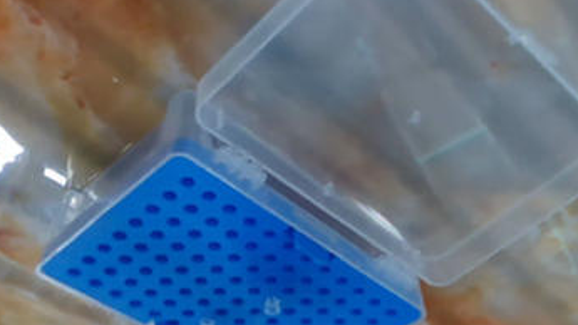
The range from the camera to the surface at (545, 295) is 33.8 cm.
Depth comparison of the surface at (520, 283) and the surface at (0, 165): the farther is the surface at (520, 283).
Comparing the surface at (453, 320) and the surface at (270, 10), the smaller distance from the camera belongs to the surface at (270, 10).
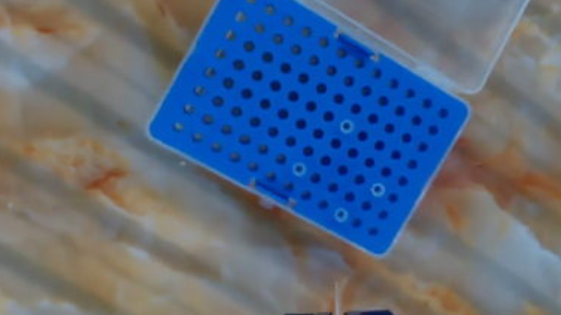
The range from the camera to the surface at (296, 17) is 29.0 cm.
Depth comparison of the surface at (363, 141) and the surface at (351, 259): the farther is the surface at (351, 259).
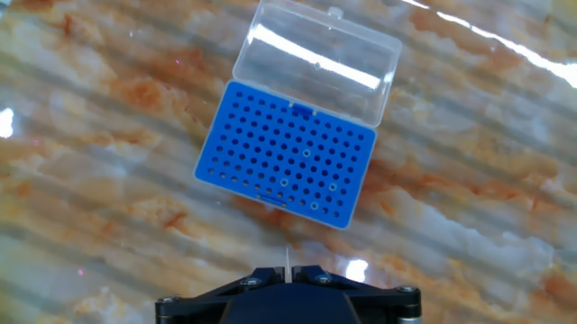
The range from the camera to the surface at (526, 25) is 38.5 cm.
